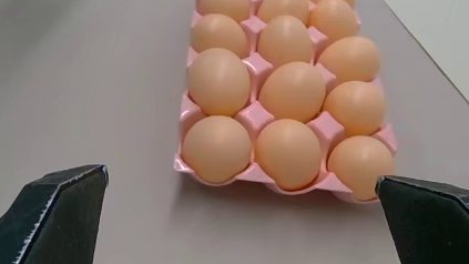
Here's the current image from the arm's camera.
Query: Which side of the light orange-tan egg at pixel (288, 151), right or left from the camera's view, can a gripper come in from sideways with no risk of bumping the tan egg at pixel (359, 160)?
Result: left
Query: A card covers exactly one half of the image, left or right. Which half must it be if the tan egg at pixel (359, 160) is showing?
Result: left
